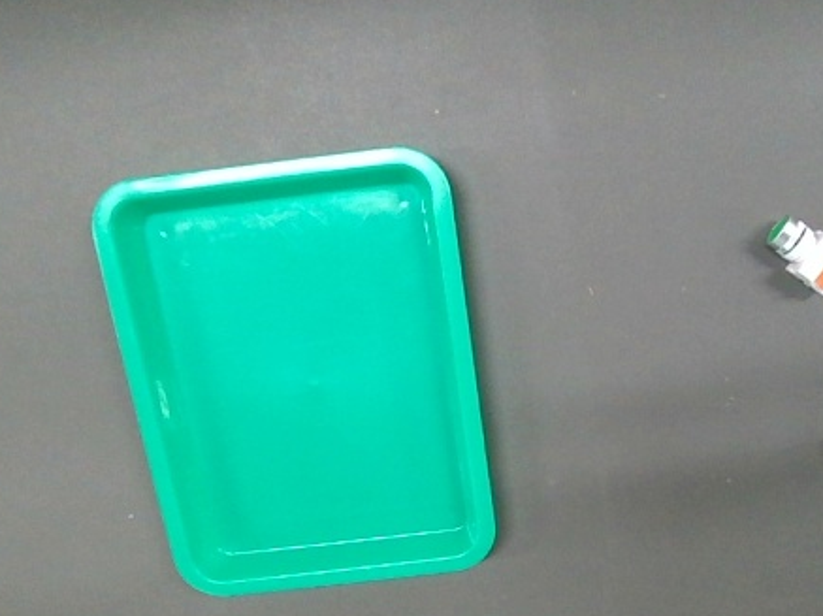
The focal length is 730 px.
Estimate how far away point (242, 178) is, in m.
0.53
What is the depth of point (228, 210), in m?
0.55
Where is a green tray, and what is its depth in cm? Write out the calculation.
Pixel: (285, 296)
Edge pixels: (266, 164), (321, 584)
Size in the image = sqrt((321 - 266)^2 + (584 - 164)^2) = 424 px
True size ≈ 33.2 cm
Distance = focal length * true size / size in the image = 730 * 33.2 / 424 = 57.2 cm
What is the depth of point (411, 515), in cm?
61.2
